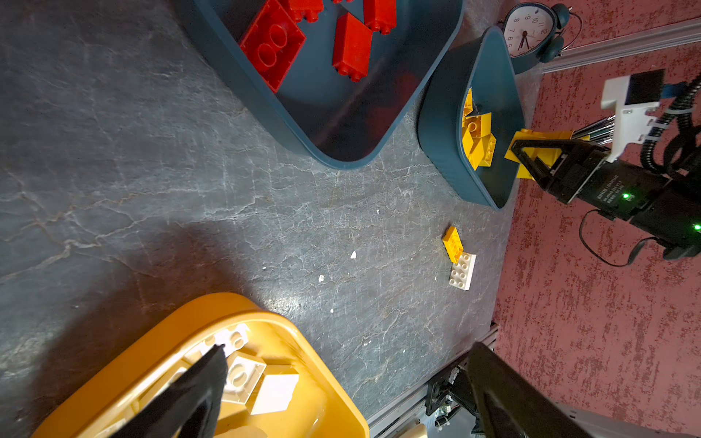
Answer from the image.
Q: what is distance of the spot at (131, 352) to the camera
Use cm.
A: Roughly 14.6 centimeters
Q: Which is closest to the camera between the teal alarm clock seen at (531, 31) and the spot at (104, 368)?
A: The spot at (104, 368)
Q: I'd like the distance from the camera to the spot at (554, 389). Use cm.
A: Roughly 65.9 centimeters
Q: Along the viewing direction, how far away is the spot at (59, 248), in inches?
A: Roughly 5.3 inches
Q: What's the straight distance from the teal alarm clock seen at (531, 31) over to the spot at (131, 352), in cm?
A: Roughly 62.5 centimeters
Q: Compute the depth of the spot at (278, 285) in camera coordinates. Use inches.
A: Roughly 9.0 inches
